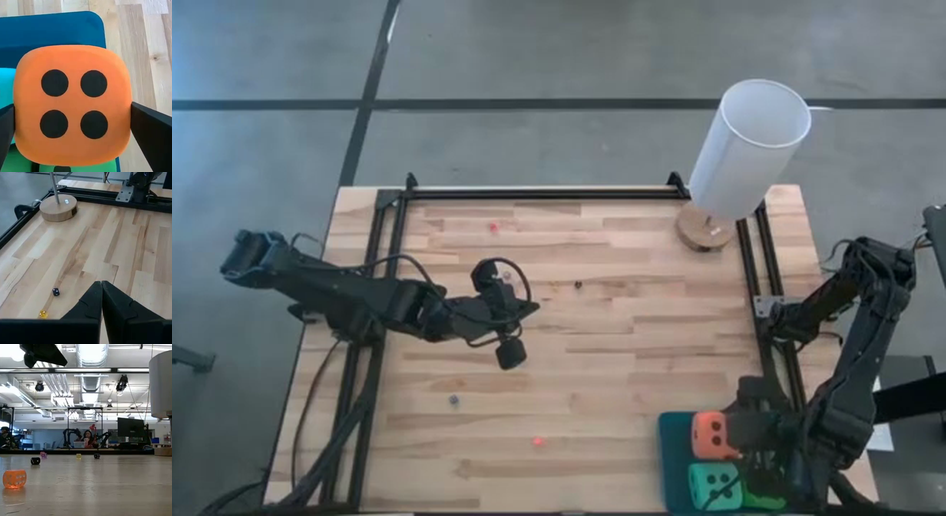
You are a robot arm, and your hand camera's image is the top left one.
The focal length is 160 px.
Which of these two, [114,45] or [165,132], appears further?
[114,45]

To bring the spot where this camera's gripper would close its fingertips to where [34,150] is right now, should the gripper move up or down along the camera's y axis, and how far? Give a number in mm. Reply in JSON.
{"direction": "down", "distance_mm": 22}

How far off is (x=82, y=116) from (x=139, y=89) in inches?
7.21

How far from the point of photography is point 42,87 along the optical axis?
9.3 centimetres

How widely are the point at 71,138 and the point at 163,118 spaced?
5.1 cm

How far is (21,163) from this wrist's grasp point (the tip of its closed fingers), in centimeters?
9.1

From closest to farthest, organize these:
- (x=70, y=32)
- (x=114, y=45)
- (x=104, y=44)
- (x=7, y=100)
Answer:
(x=7, y=100) < (x=104, y=44) < (x=70, y=32) < (x=114, y=45)

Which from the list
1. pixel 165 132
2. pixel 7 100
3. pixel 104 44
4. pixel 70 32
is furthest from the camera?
pixel 70 32

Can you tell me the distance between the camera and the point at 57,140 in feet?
0.310

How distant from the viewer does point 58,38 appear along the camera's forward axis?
0.231 m

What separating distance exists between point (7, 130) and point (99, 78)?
0.063 metres

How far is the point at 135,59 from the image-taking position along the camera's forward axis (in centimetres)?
26.2

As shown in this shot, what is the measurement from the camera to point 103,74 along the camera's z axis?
0.323 ft

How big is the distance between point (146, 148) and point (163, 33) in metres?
0.236

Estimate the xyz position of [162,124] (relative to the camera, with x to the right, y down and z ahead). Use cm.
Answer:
(3.6, 1.9, 8.2)

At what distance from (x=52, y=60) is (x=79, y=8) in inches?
7.67

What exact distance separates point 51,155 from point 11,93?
8.0cm

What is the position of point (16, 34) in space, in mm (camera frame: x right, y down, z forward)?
(-95, -71, 200)

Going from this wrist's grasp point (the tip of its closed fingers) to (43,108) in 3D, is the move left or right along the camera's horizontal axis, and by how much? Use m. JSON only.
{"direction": "left", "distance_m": 0.019}

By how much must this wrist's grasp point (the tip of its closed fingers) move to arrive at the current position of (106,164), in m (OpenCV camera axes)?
(0.028, 0.061, 0.051)

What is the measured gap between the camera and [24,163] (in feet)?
0.487

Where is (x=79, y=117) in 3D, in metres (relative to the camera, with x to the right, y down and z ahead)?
(-0.004, 0.019, 0.096)

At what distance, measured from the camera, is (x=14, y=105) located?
0.093 metres

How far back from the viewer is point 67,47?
9.6 cm

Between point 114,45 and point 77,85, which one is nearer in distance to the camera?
point 77,85

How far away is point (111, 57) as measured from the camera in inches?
3.93
